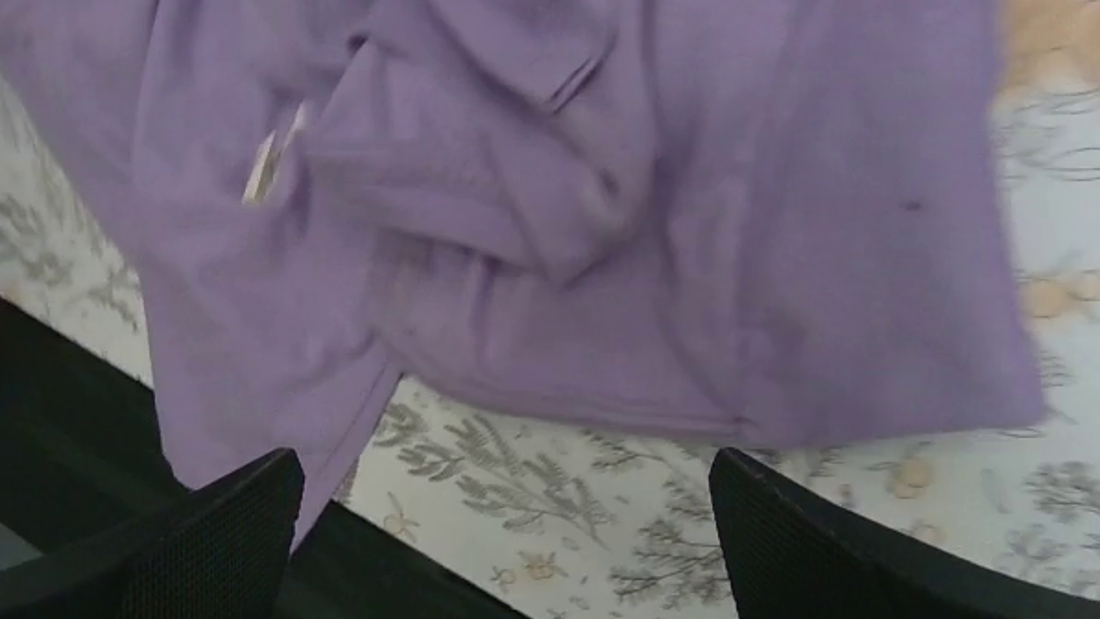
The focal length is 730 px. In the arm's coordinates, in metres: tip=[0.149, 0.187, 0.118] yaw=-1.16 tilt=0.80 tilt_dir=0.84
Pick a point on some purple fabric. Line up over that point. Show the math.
Purple fabric: at (639, 176)
Spot straight below the gripper: (628, 386)
Offset right in the image ≈ 0.010 m
Offset up in the image ≈ 0.065 m
Image right, in the arm's axes = (cos(yaw), sin(yaw)) = (cos(-1.16), sin(-1.16)) = (0.399, -0.917)
Image up, in the arm's axes = (-sin(yaw), cos(yaw)) = (0.917, 0.399)
Move = offset right * image right + offset up * image up = 0.010 * (0.399, -0.917) + 0.065 * (0.917, 0.399) = (0.064, 0.017) m
Target = tip + move = (0.149, 0.187) + (0.064, 0.017) = (0.213, 0.204) m
Distance to move = sqrt(0.064^2 + 0.017^2) = 0.066 m
Lined up before moving (within 0.02 m)? 0.066 >= 0.02, so no
